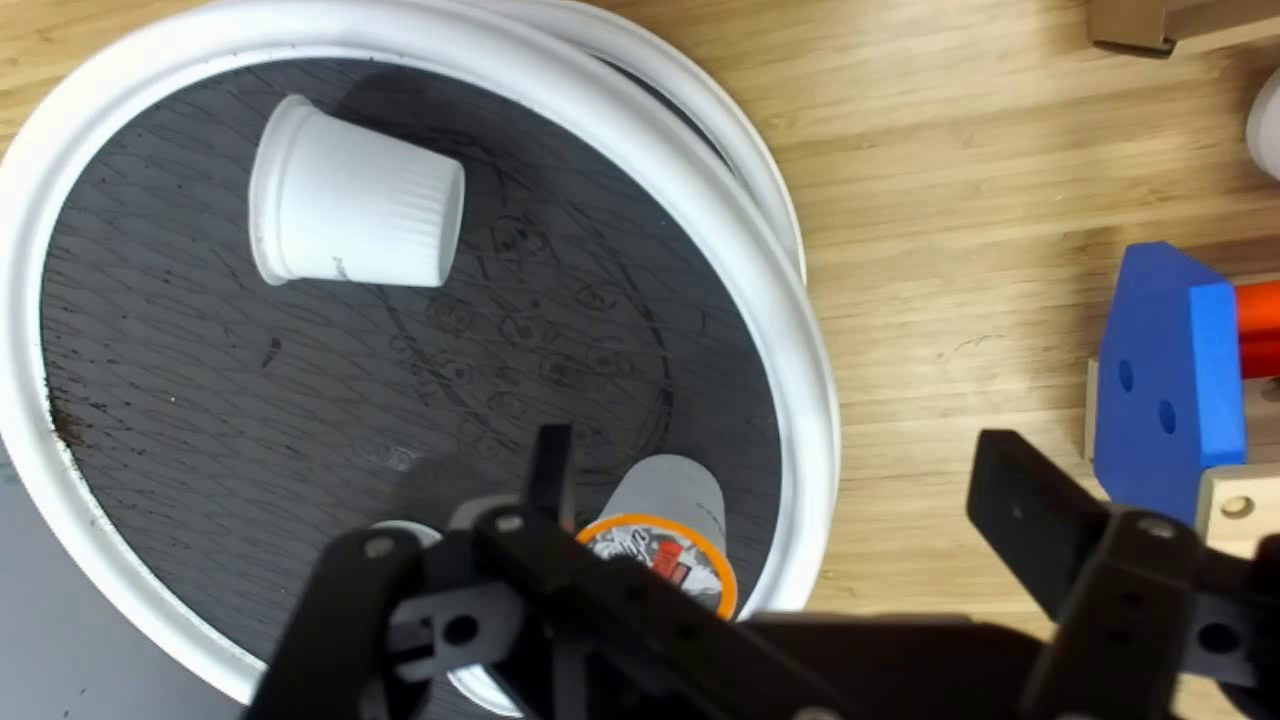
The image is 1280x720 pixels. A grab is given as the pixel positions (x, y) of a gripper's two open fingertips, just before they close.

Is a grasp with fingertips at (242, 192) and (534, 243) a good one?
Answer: Yes

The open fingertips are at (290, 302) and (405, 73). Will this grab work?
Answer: Yes

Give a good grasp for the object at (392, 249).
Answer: [[292, 52], [455, 316]]

